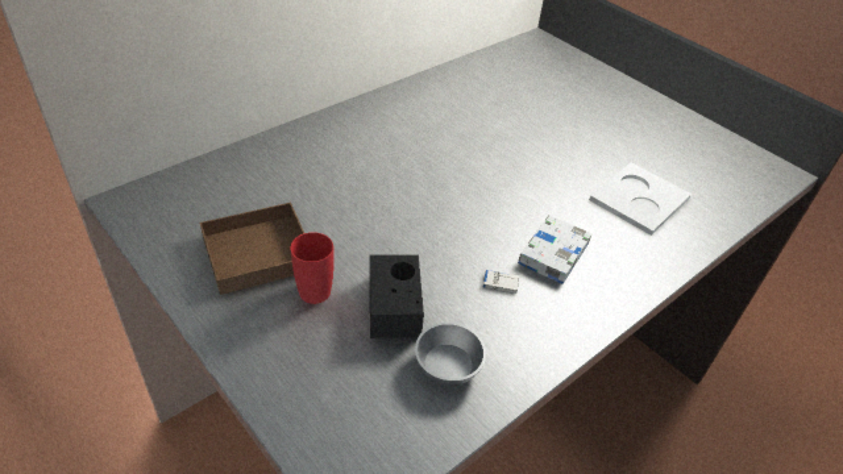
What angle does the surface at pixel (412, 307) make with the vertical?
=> 89°
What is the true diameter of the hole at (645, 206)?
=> 52mm
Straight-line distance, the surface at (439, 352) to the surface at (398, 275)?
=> 144mm
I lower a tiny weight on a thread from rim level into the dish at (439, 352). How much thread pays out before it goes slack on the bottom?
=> 31mm
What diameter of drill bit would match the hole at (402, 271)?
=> 38mm
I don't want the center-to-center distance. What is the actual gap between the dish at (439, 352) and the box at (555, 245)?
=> 192mm
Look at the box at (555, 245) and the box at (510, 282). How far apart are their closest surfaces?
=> 30mm
